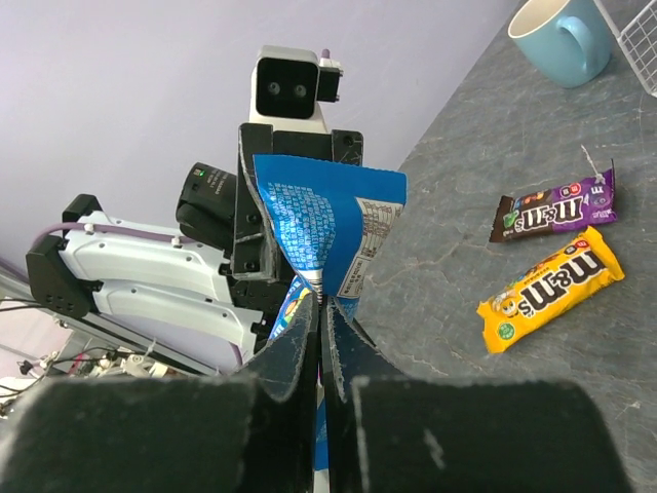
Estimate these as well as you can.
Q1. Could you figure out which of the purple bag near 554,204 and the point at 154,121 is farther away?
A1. The point at 154,121.

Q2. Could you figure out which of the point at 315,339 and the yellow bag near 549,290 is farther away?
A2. The yellow bag near 549,290.

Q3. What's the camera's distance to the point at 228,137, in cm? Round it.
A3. 72 centimetres.

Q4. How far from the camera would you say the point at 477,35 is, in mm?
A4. 809 millimetres.

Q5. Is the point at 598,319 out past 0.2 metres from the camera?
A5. Yes.

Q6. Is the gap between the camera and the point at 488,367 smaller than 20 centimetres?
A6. No.

